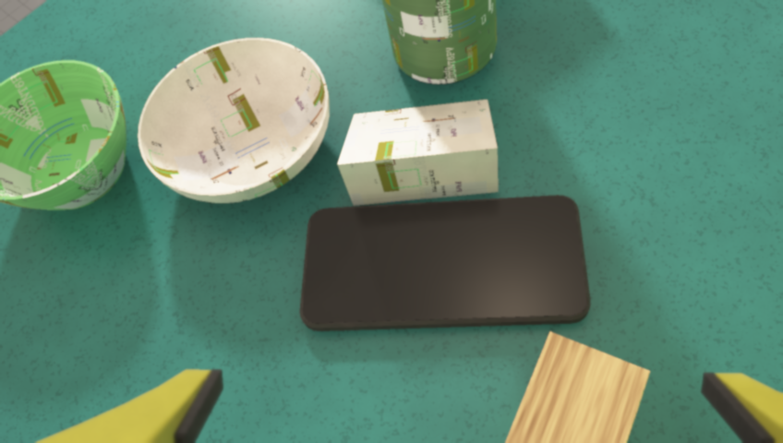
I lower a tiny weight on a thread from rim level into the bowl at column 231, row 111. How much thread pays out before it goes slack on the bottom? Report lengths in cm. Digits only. 3.0
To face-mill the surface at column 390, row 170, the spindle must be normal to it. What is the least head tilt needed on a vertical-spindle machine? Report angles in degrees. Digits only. 90
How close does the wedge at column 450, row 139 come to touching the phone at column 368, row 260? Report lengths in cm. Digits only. 0.4
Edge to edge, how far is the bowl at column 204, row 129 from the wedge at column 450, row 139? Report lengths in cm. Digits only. 1.2
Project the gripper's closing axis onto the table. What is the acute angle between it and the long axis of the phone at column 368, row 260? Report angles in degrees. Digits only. 1
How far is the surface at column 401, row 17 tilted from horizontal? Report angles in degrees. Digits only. 90
